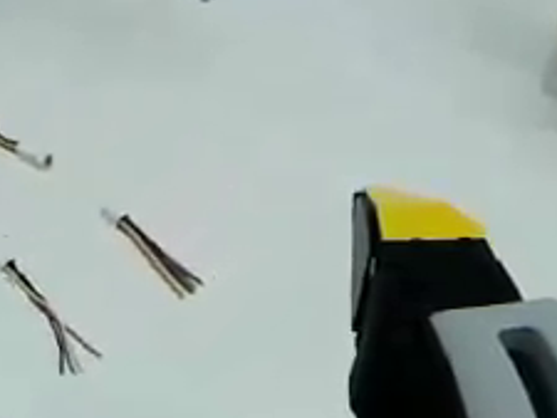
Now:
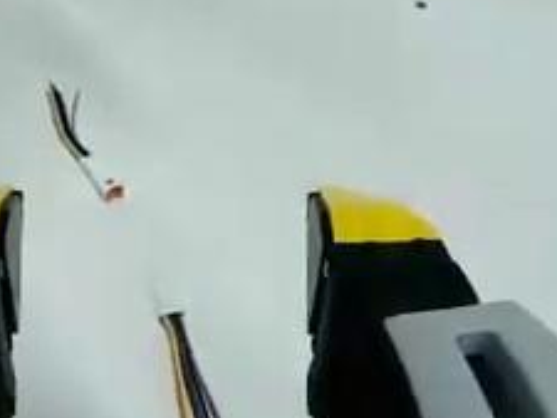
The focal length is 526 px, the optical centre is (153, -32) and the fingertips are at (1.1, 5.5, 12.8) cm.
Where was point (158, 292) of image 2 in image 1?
[106, 209]
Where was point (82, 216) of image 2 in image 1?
[32, 182]
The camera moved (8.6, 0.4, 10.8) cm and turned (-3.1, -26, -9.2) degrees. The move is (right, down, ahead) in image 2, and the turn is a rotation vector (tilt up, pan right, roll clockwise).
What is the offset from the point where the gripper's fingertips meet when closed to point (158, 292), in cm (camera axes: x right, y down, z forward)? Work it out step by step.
Match in image 1: (106, 209)
Lens distortion: too large to triangulate
Depth ≈ 19.4 cm
Right of the camera ≈ 0.2 cm
Down from the camera ≈ 13.8 cm
From the fingertips = (right, down, depth) - fingertips = (0.2, 13.8, 19.4) - (1.1, 5.5, 12.8) = (-0.9, 8.3, 6.6) cm
If I closed now, would that point be between the fingertips? no
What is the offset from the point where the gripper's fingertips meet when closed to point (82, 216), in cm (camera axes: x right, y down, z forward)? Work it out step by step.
Match in image 1: (32, 182)
Lens distortion: large, but it has little effect on this depth
With the camera's turn undone = (32, 182) rotated by (3.1, 26, 9.2) degrees = (244, 145)
Shift in x = 244 - 82 = 162 px
Pixels from centre = 244 - 153 = 91 px
Depth = (focal length × move right - pixels from centre × move ahead) / shift = (526 × 8.6 - 91 × 10.8) / 162 = (4523.6 - 982.8) / 162 = 3540.8 / 162 = 21.9 cm
Right of the camera ≈ -3.2 cm
Down from the camera ≈ 11.3 cm
From the fingertips = (right, down, depth) - fingertips = (-3.2, 11.3, 21.9) - (1.1, 5.5, 12.8) = (-4.3, 5.8, 9.1) cm
If I closed now, would that point be between the fingertips? no
